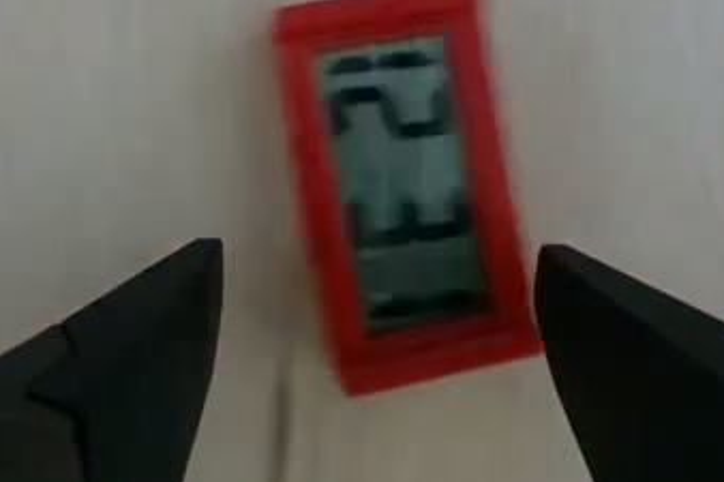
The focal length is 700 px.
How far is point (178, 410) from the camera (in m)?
0.085
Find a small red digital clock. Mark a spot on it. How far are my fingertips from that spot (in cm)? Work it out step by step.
Where the fingertips would meet: at (377, 271), depth ~ 11.0 cm
Small red digital clock: at (408, 211), depth ~ 11.2 cm
Ahead = object depth - fingertip depth = 11.2 - 11.0 = 0.2 cm
Right of the fingertips ~ 0.5 cm
Down from the fingertips ~ -0.9 cm
Distance = sqrt(ahead**2 + right**2 + down**2) = sqrt(0.2**2 + 0.5**2 + (-0.9)**2) = 1.0 cm
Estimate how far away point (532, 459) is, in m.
0.128
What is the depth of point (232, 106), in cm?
12.1
